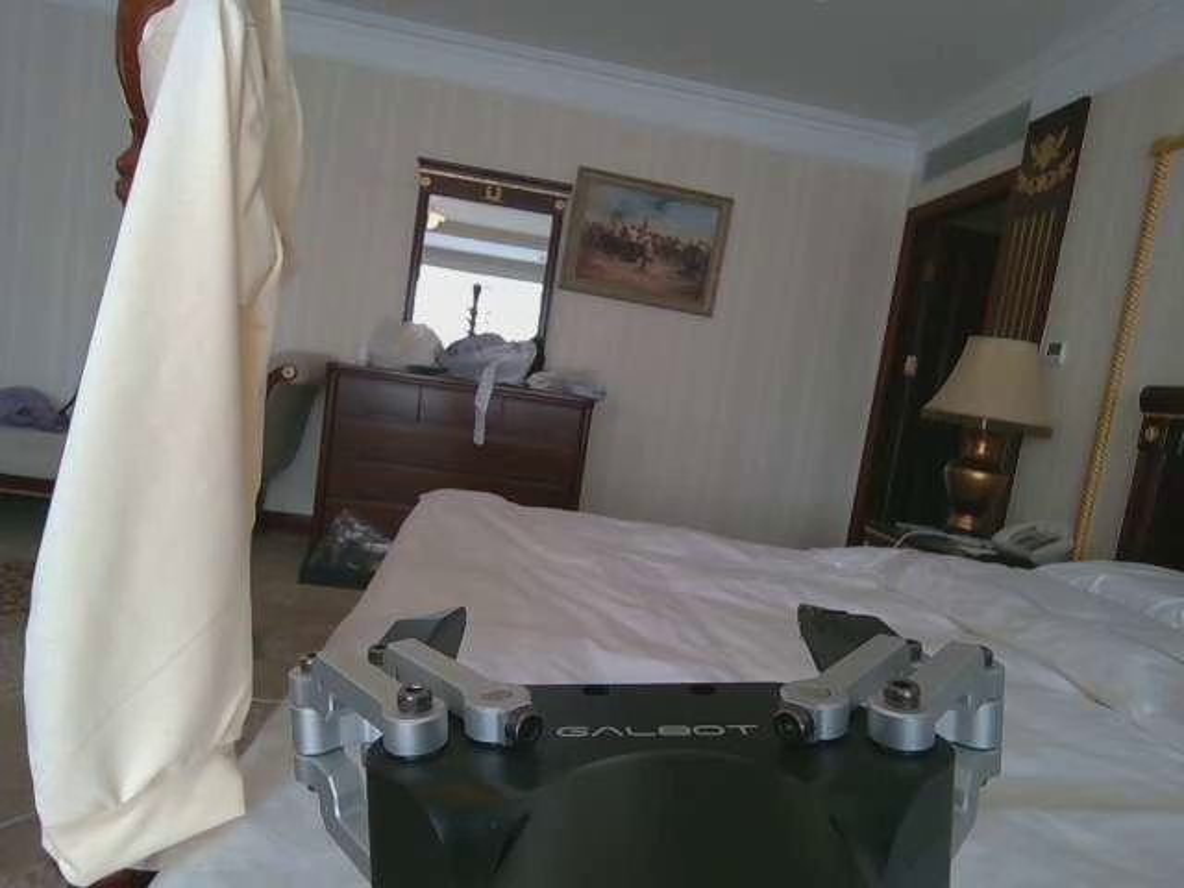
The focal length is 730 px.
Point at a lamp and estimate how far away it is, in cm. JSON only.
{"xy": [992, 393], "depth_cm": 253.4}
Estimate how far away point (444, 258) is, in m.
3.559
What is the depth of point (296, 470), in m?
3.648
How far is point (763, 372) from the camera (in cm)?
389.2
